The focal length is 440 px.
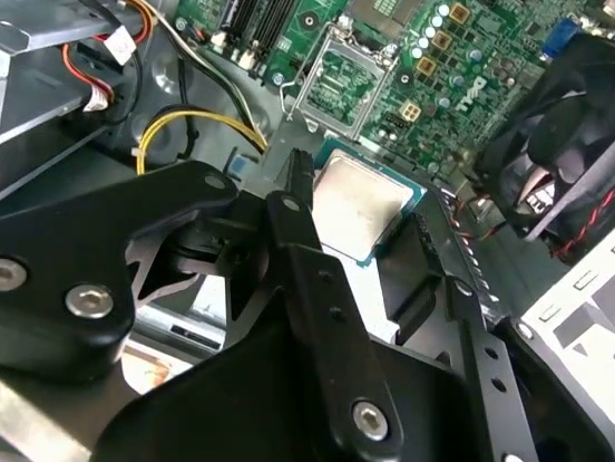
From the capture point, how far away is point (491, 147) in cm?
26.8

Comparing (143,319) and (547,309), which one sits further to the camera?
(143,319)

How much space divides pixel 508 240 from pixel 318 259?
20.8 centimetres

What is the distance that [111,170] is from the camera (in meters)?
0.336

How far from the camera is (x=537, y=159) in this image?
0.223 m

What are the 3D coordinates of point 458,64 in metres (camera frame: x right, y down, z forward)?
(0.103, -0.114, 0.297)

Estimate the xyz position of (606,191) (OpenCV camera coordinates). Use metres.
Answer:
(0.127, -0.017, 0.181)

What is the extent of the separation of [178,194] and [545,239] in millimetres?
176

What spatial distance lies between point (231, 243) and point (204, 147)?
260mm

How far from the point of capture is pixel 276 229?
0.328ft

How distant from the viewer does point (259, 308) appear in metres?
0.095

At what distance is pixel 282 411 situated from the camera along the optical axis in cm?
6.5

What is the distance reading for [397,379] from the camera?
0.081 metres

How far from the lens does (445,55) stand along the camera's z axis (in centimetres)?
29.5

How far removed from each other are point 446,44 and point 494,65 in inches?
1.55

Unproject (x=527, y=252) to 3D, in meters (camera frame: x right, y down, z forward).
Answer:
(0.123, 0.012, 0.242)

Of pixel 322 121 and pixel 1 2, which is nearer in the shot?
pixel 1 2

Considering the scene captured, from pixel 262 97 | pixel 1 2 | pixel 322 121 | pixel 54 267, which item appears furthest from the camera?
pixel 262 97

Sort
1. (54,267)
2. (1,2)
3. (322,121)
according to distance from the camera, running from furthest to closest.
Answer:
(322,121)
(1,2)
(54,267)

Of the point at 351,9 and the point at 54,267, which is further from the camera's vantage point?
the point at 351,9

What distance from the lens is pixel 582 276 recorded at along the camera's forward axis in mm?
190

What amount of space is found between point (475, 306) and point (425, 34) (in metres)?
0.233

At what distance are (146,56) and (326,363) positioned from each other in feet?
1.019
